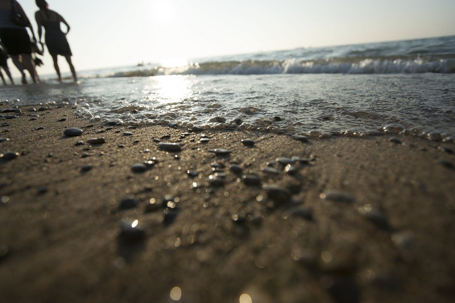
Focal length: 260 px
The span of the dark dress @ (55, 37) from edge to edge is 0.36 metres.
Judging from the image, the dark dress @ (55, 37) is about 0.90 metres long.
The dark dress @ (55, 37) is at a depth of 4.69 metres.
